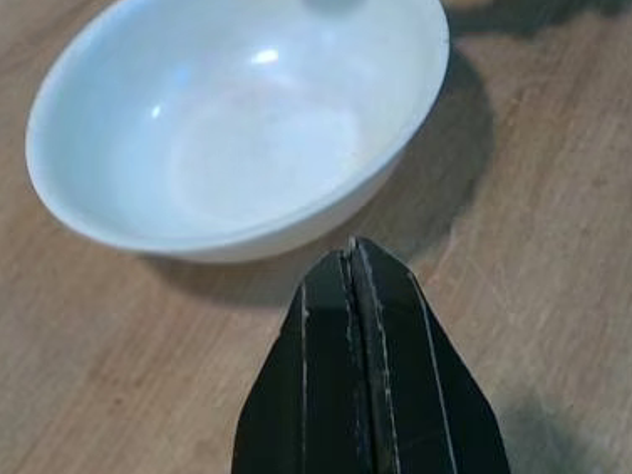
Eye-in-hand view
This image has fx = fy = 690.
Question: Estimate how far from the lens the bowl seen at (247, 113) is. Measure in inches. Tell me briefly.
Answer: 10.7 inches.

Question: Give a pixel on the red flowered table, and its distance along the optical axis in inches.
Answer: I can't tell, because I don't see any red flowered table.

